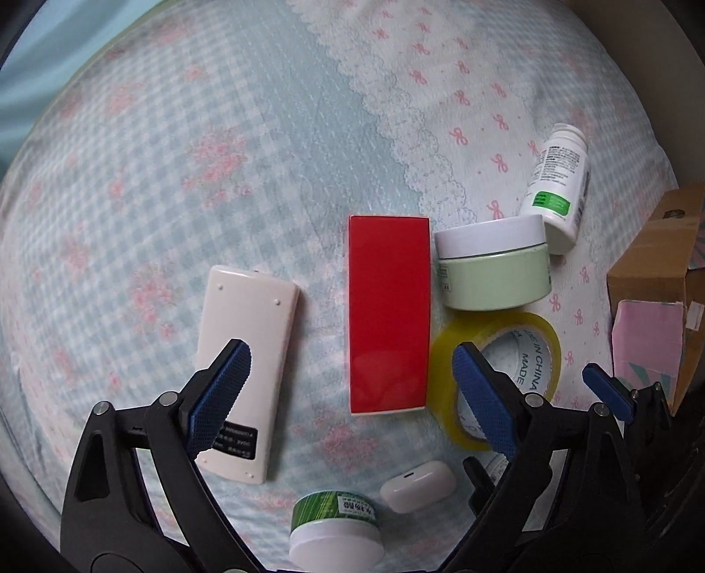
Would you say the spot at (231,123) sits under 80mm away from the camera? no
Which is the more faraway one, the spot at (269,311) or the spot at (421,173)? spot at (421,173)
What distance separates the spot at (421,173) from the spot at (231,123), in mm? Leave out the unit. 141
